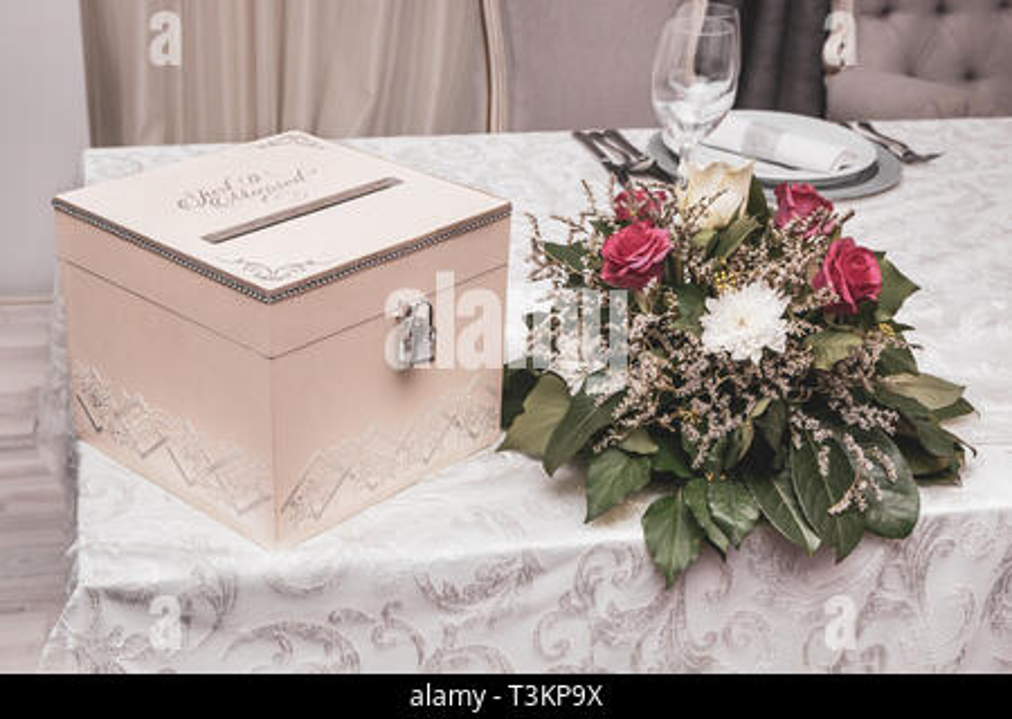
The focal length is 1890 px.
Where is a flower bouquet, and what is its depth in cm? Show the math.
Pixel: (729, 371)
Edges: (536, 277), (959, 475)
Apparent size = sqrt((959 - 536)^2 + (475 - 277)^2) = 467 px
True size ≈ 36.9 cm
Depth = focal length * true size / apparent size = 1890 * 36.9 / 467 = 149.3 cm
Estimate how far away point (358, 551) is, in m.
1.45
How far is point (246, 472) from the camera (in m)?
1.42
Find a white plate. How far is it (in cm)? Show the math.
Pixel: (797, 129)
Edges: (664, 142), (875, 151)
Apparent size = sqrt((875 - 664)^2 + (151 - 142)^2) = 211 px
True size ≈ 24.3 cm
Depth = focal length * true size / apparent size = 1890 * 24.3 / 211 = 217.7 cm
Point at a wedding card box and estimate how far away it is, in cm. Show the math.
Pixel: (284, 326)
Edges: (68, 322), (500, 335)
Apparent size = sqrt((500 - 68)^2 + (335 - 322)^2) = 432 px
True size ≈ 33.1 cm
Depth = focal length * true size / apparent size = 1890 * 33.1 / 432 = 144.8 cm
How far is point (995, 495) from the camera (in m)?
1.55
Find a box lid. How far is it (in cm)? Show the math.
Pixel: (284, 214)
Edges: (59, 210), (509, 210)
Apparent size = 509 - 59 = 450 px
True size ≈ 35.0 cm
Depth = focal length * true size / apparent size = 1890 * 35.0 / 450 = 147.0 cm
